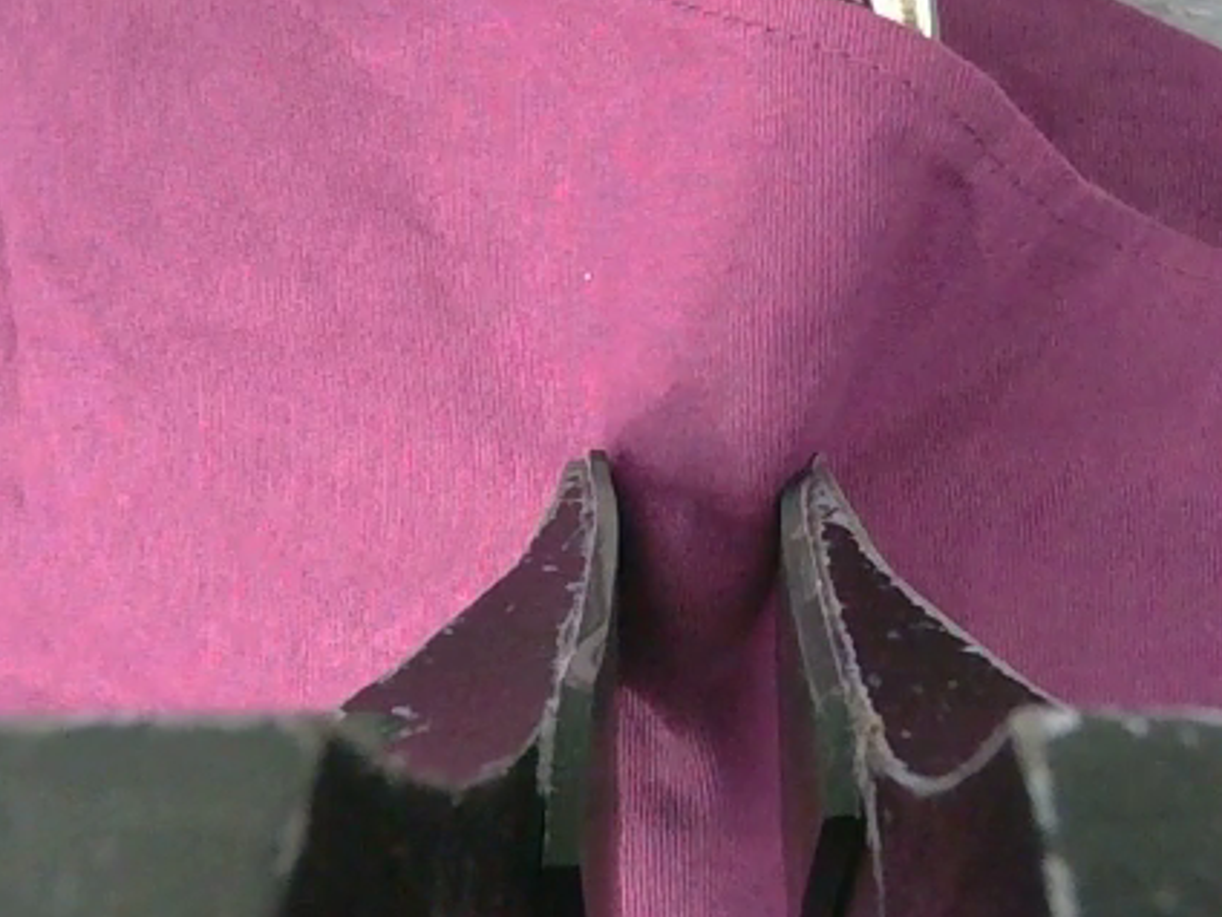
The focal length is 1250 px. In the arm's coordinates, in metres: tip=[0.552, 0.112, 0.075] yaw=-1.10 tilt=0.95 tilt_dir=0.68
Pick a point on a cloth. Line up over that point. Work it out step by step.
Cloth: at (148, 188)
Spot straight below the gripper: (709, 490)
Offset right in the picture ≈ -0.092 m
Offset up in the picture ≈ 0.042 m
Picture right, in the arm's axes = (cos(yaw), sin(yaw)) = (cos(-1.10), sin(-1.10)) = (0.454, -0.891)
Picture up, in the arm's axes = (-sin(yaw), cos(yaw)) = (0.891, 0.454)
Move = offset right * picture right + offset up * picture up = -0.092 * (0.454, -0.891) + 0.042 * (0.891, 0.454) = (-0.004, 0.101) m
Target = tip + move = (0.552, 0.112) + (-0.004, 0.101) = (0.548, 0.213) m
Distance to move = sqrt((-0.004)^2 + 0.101^2) = 0.101 m
Already lined up (within 0.02 m)? 0.101 >= 0.02, so no
